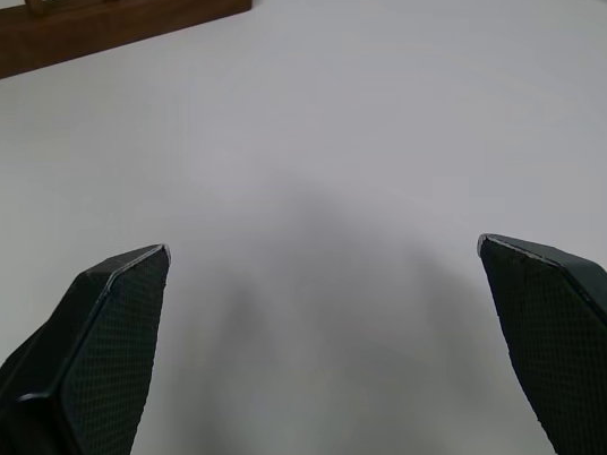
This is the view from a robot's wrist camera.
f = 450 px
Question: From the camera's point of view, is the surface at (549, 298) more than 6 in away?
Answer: no

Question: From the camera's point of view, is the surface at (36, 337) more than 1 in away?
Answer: yes

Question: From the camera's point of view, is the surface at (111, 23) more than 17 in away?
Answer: no

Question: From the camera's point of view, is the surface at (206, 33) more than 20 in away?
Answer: no

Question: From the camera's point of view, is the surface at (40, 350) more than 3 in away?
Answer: no

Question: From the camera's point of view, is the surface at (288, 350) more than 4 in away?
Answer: yes

